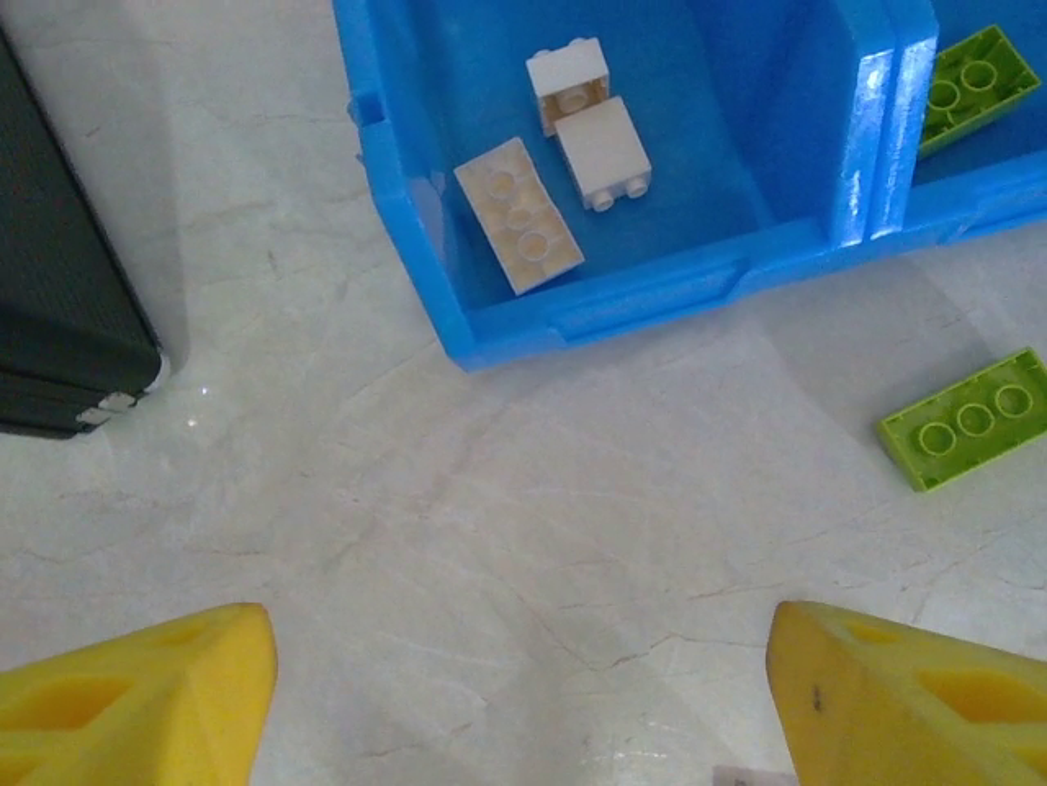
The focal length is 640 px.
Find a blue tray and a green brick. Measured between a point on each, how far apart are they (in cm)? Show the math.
Blue tray: at (776, 110), depth ≈ 23.7 cm
Green brick: at (990, 413), depth ≈ 24.4 cm
Offset in the image plane ≈ 14.2 cm
Depth offset = 24.4 − 23.7 = 0.7 cm
Distance = √(offset in the image plane² + depth offset²) = √(14.2² + 0.7²) = 14.2 cm
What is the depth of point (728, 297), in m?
0.24
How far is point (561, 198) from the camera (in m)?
0.30
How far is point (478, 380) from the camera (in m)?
0.29
